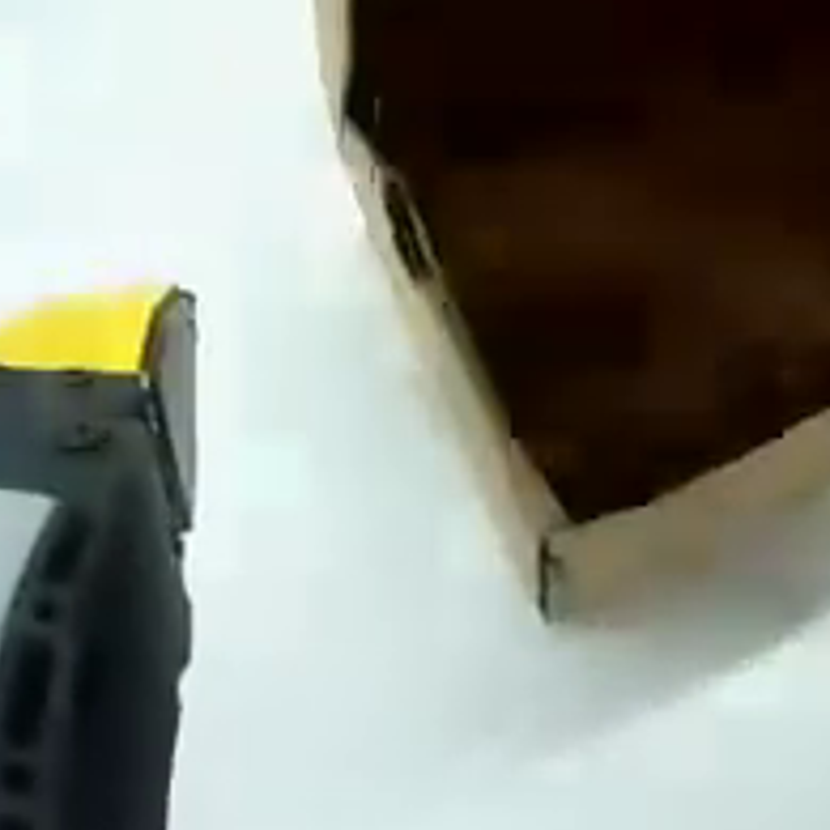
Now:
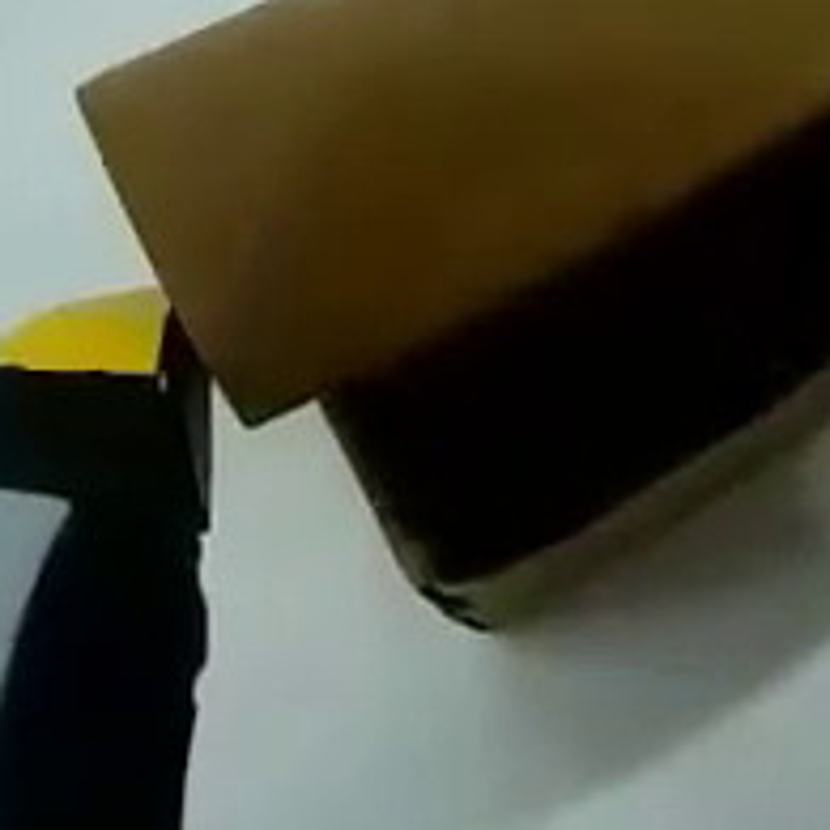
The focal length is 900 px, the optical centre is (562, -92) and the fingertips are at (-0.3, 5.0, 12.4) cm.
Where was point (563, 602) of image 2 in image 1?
[609, 602]
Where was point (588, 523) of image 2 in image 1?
[639, 505]
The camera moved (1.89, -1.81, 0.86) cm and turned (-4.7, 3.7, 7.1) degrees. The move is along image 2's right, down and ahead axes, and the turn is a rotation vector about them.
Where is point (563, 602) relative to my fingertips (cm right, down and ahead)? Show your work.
In image 1: (609, 602)
Lens distortion: noticeable, but triangulation still works here
With the camera's turn undone = (609, 602) rotated by (4.7, -3.7, -7.1) degrees = (626, 482)
Shift in y = 482 - 602 = -120 px
Pixels from centre = 482 - (-92) = 574 px
Depth = (focal length * move down - pixels from centre * move ahead) / shift = (900 * (-1.81) - 574 * 0.86) / (-120) = (-1629 - 493.64) / (-120) = -2122.64 / (-120) = 17.7 cm
Right of the camera: about 0.0 cm
Down from the camera: about 17.5 cm
Offset = (right, down, depth) - fingertips = (0.0, 17.5, 17.7) - (-0.3, 5.0, 12.4) = (0.3, 12.5, 5.3) cm
Would closing now pinch that exact spot? no
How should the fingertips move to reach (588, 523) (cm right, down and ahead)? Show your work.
In image 1: (639, 505)
Lens distortion: too large to triangulate
Estimated depth: about 14.2 cm
Right of the camera: about 0.5 cm
Down from the camera: about 11.7 cm
Offset = (right, down, depth) - fingertips = (0.5, 11.7, 14.2) - (-0.3, 5.0, 12.4) = (0.8, 6.7, 1.8) cm
Would closing now pinch that exact spot? no
